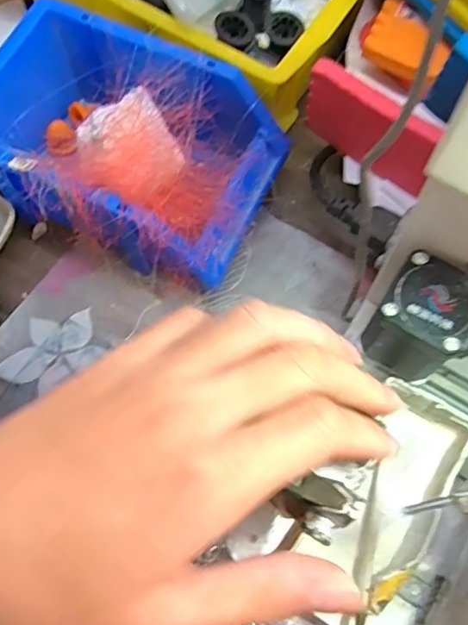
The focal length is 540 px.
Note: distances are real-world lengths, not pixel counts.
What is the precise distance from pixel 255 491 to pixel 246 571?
0.027 metres

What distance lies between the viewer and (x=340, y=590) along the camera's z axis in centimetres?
15.3

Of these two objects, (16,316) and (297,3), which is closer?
(16,316)

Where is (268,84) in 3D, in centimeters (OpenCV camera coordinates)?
(2.3, -14.3, 34.8)

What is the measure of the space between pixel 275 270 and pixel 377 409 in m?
0.195

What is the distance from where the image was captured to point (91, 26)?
0.360 m

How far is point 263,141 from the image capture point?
359 mm

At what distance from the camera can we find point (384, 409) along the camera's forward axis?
0.649 feet

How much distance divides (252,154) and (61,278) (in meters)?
0.152

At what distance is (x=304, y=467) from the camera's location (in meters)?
0.158

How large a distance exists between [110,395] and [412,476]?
0.195 metres

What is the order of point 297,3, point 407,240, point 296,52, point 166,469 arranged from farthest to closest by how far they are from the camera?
point 297,3
point 296,52
point 407,240
point 166,469

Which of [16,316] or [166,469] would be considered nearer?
[166,469]

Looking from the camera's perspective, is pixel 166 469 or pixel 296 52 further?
pixel 296 52

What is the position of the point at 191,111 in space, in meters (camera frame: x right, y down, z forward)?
(-0.024, -0.122, 0.340)

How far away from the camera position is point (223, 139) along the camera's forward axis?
1.136 feet

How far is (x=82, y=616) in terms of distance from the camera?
0.149 metres

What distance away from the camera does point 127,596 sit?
0.483 ft

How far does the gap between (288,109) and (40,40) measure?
174 mm

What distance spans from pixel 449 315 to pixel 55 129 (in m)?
0.302

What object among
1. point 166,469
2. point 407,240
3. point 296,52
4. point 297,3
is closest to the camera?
point 166,469

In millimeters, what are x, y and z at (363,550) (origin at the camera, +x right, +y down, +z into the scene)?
(69, 125, 275)

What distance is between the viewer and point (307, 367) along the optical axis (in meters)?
0.177
